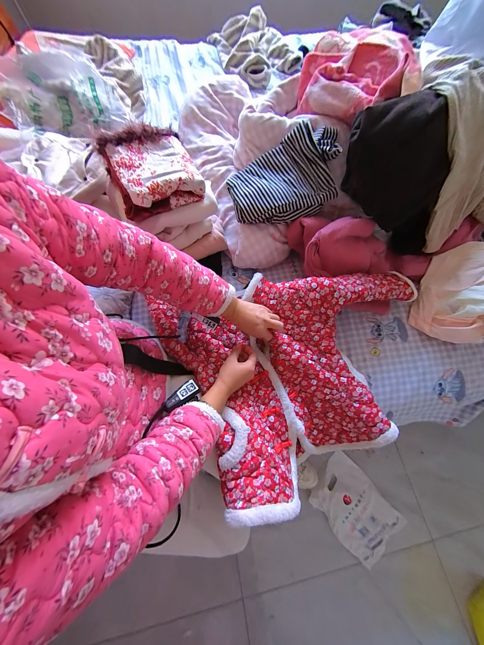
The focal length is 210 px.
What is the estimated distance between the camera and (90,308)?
23.7 cm

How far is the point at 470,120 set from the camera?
0.491 m

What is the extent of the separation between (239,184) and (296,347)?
49.8cm

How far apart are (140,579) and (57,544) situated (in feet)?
4.116

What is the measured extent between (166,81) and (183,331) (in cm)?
134.8

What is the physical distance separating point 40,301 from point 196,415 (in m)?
0.263

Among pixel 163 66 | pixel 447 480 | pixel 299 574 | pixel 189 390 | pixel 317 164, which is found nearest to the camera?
pixel 189 390

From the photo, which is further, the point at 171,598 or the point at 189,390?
the point at 171,598

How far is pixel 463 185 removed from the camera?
0.557 metres

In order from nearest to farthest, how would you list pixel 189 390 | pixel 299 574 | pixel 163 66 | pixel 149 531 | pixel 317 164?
pixel 149 531 → pixel 189 390 → pixel 317 164 → pixel 299 574 → pixel 163 66

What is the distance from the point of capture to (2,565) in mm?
146

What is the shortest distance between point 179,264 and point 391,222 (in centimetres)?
65.9

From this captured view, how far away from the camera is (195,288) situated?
405 mm

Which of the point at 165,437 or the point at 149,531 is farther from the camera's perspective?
the point at 165,437

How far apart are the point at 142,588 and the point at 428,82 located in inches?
78.84

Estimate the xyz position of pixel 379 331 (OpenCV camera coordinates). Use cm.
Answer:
(40.9, 2.6, 62.9)

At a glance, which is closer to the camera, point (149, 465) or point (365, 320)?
point (149, 465)

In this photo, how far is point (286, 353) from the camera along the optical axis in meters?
0.531

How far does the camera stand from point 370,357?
60.3 cm

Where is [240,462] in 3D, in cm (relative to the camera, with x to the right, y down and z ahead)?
(-0.3, 26.4, 40.0)

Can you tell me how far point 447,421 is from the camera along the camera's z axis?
697 millimetres

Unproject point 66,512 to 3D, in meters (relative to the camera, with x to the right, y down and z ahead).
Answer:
(-0.161, 0.174, 0.194)

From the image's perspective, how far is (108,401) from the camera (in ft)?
0.741
